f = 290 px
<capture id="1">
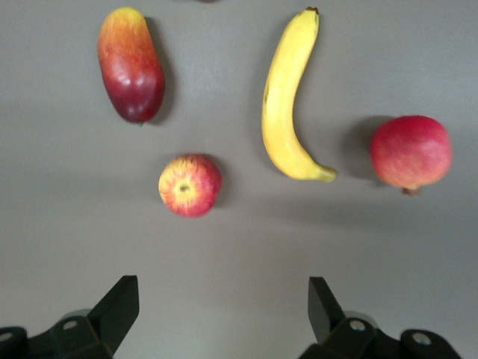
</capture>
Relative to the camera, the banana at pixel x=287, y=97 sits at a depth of 31.3 cm.
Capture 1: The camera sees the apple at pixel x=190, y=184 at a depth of 32.3 cm.
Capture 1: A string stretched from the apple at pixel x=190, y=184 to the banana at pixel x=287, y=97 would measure 14.4 cm.
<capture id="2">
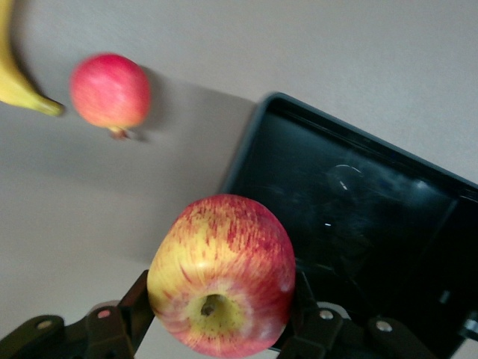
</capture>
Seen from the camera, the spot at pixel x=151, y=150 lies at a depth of 36.7 cm.
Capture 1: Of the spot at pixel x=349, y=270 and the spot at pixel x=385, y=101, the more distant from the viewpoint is the spot at pixel x=349, y=270.
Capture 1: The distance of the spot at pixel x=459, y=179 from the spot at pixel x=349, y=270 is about 17.8 cm.
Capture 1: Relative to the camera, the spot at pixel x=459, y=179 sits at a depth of 35.2 cm.
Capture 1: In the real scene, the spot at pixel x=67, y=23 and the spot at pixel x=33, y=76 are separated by 8.3 cm, point to point.
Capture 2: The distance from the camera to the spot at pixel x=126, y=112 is 28.8 cm.
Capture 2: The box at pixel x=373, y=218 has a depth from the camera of 40.7 cm.
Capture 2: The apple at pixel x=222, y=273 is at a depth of 11.9 cm.
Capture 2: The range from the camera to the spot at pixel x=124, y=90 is 28.0 cm.
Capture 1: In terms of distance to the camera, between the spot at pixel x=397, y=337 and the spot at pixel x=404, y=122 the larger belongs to the spot at pixel x=397, y=337.
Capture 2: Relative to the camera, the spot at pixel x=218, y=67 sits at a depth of 34.2 cm.
